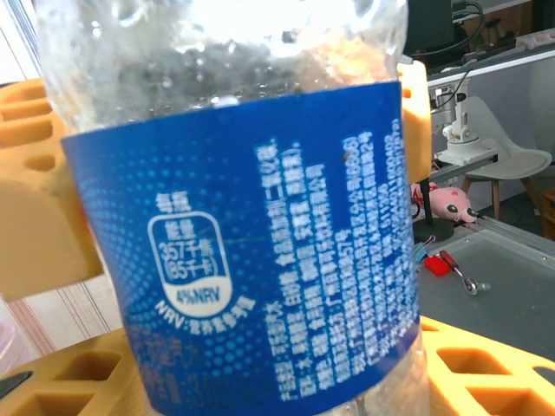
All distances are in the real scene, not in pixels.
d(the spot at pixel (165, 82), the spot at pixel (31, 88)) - 0.055 metres
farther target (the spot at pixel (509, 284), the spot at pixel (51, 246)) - The spot at pixel (509, 284)
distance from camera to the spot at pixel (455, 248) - 0.805 metres
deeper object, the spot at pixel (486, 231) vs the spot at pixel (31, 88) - The spot at pixel (486, 231)
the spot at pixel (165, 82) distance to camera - 0.051 metres
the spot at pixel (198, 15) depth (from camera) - 0.050 metres
